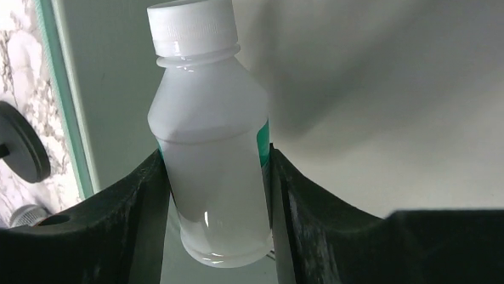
<question>From the wrist camera view, how far is the white bottle from the fingertips?
A: 0.02 meters
B: 0.03 meters
C: 0.04 meters</question>
<answer>C: 0.04 meters</answer>
